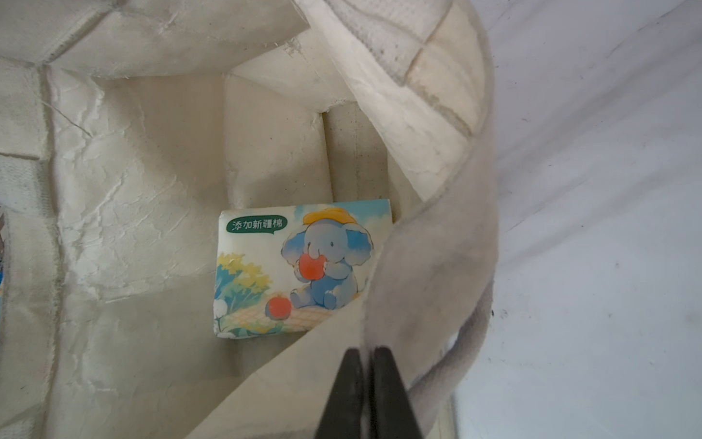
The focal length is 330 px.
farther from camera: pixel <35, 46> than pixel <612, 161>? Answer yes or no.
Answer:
No.
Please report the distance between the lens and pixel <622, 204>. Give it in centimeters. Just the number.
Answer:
24.1
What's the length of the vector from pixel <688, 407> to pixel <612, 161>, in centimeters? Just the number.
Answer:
16.3
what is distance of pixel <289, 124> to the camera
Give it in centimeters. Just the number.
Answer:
29.6
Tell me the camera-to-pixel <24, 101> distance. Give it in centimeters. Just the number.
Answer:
17.8
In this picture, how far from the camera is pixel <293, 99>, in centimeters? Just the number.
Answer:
28.9
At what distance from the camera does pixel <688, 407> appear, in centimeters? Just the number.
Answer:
21.9
